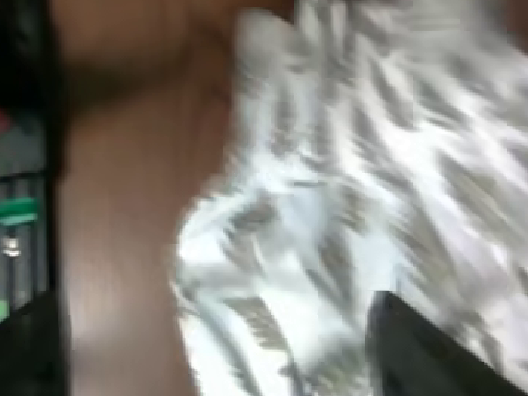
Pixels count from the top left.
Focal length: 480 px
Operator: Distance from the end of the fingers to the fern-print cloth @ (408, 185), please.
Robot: about 35.5 cm
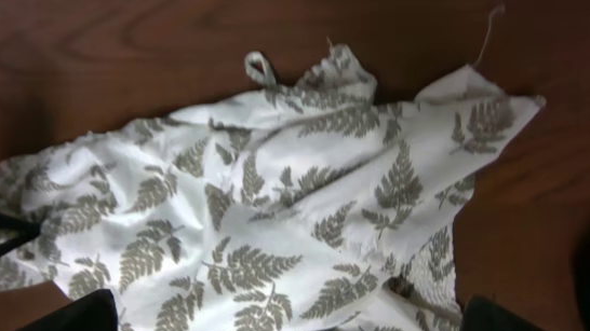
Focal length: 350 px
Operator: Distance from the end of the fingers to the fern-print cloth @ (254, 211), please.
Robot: about 26.8 cm
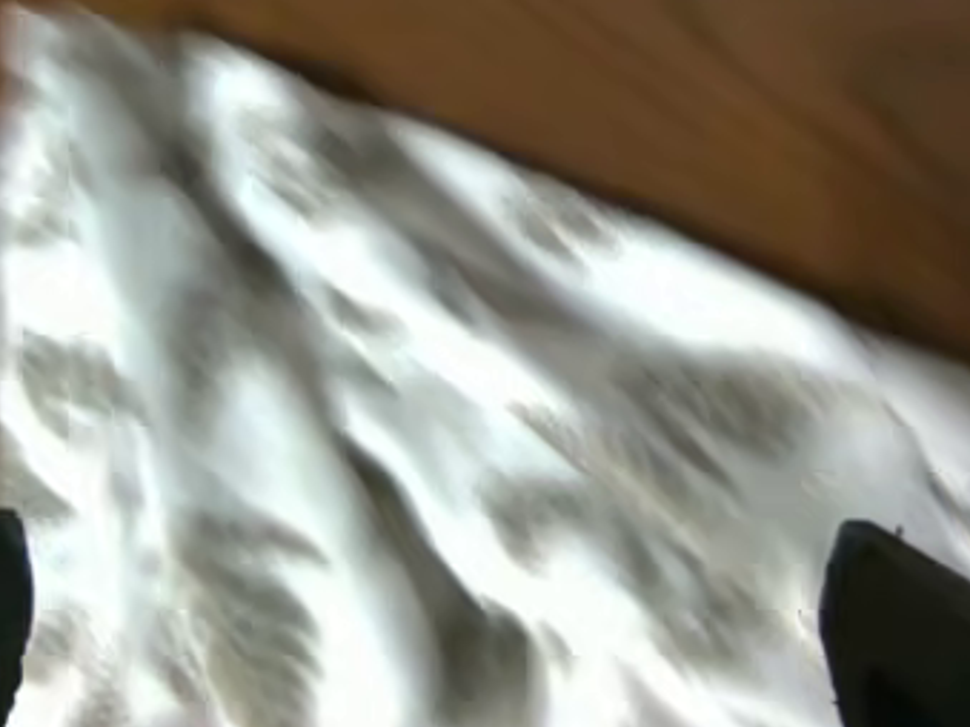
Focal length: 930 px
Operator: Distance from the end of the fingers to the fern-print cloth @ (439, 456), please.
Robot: about 23.9 cm
